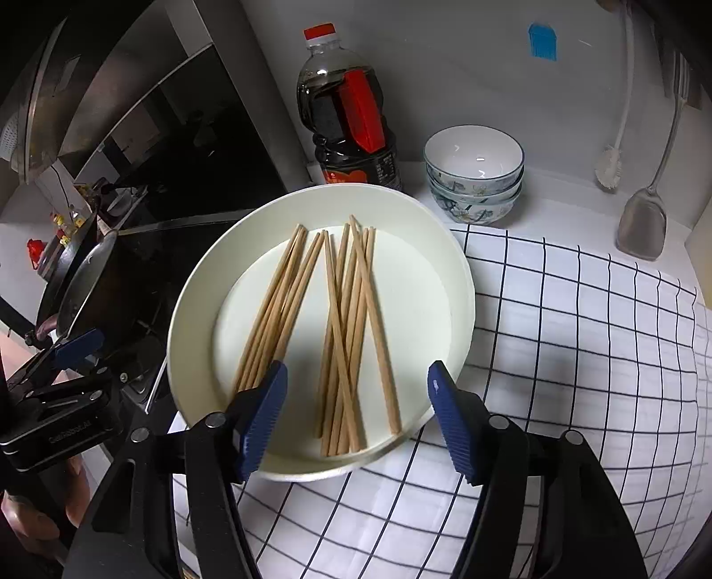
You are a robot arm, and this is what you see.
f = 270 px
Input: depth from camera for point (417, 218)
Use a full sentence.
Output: From the viewpoint of this photo, point (417, 218) is 247 millimeters away.
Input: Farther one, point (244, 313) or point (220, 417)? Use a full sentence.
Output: In terms of distance to the camera, between point (244, 313) and point (220, 417) the larger belongs to point (244, 313).
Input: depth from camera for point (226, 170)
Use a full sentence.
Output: In this image, the depth of point (226, 170) is roughly 360 millimeters.
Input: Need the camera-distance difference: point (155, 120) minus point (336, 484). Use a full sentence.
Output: The difference in camera distance, point (155, 120) minus point (336, 484), is 68 millimeters.
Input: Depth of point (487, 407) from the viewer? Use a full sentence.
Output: The depth of point (487, 407) is 209 millimeters.
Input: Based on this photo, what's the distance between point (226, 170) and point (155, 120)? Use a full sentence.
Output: The actual distance between point (226, 170) and point (155, 120) is close to 166 millimeters.
